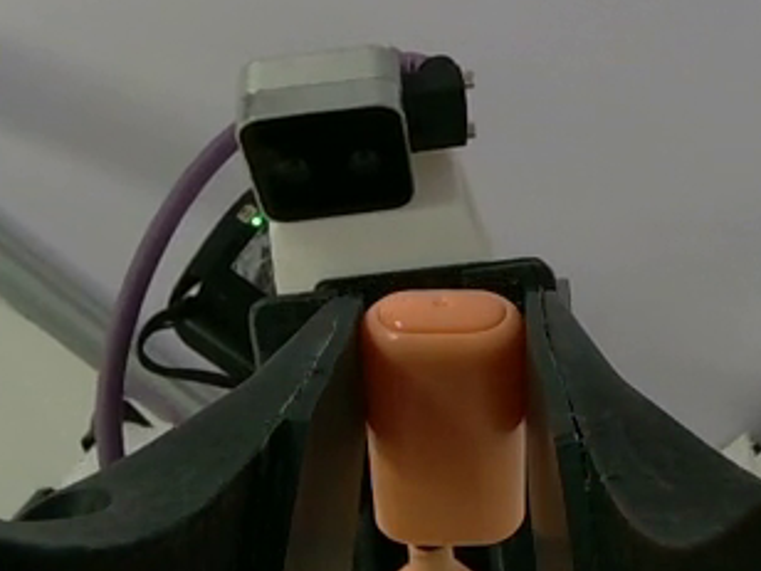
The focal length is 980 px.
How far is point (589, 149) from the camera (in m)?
0.676
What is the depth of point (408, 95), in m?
0.252
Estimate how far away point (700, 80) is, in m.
0.641
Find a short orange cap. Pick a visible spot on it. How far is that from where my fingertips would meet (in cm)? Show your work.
Where the fingertips would meet: at (447, 316), depth ≈ 14.9 cm
Short orange cap: at (441, 349), depth ≈ 12.9 cm
Forward = object depth − fingertip depth = 12.9 − 14.9 = -2.0 cm
Right of the fingertips ≈ 0.0 cm
Down from the fingertips ≈ 0.2 cm
Straight-line distance = √(forward² + right² + down²) = √((-2.0)² + 0.0² + 0.2²) = 2.0 cm
